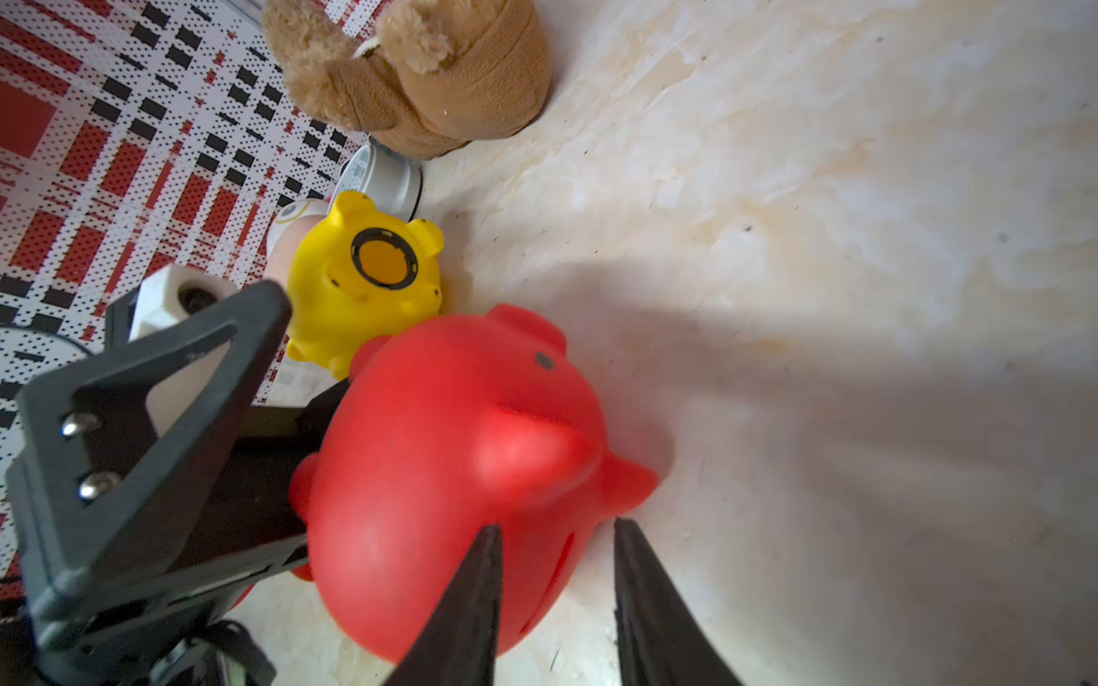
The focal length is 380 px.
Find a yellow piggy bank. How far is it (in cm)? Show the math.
Location: (363, 289)
Edges: (330, 370), (393, 217)
Apparent size = √((393 − 330)² + (370 − 217)²) = 165 px
Real size ≈ 10.8 cm
Distance = focal length × real size / apparent size = 380 × 10.8 / 165 = 24.9 cm
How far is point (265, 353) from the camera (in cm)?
11.6
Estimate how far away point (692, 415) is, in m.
0.156
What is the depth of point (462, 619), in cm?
6.8
